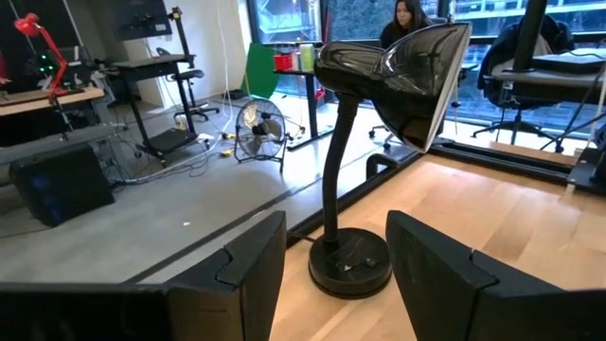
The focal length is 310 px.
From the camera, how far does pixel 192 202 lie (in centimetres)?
236.8

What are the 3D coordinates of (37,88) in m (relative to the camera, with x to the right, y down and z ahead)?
(-2.251, -0.712, 2.544)

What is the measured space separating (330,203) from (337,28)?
157.24 inches

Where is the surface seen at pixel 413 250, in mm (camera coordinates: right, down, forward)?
(29, 21, 83)

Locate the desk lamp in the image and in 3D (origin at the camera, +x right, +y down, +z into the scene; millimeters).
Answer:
(383, 112), at (85, -67, 337)

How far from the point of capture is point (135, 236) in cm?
202.8

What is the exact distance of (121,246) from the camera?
6.347 ft

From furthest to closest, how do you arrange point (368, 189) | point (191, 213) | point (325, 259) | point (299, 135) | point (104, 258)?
point (299, 135), point (191, 213), point (104, 258), point (368, 189), point (325, 259)

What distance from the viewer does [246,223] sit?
207.0cm

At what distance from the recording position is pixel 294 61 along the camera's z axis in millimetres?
2633

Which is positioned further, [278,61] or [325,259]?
[278,61]

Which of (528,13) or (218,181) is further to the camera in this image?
(218,181)

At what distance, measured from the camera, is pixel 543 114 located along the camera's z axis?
267.8cm

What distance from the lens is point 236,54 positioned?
4.961m

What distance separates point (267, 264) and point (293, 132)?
3410 millimetres

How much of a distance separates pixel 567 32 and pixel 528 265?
2839mm

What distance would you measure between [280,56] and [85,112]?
1.797m

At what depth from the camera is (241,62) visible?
16.567 ft
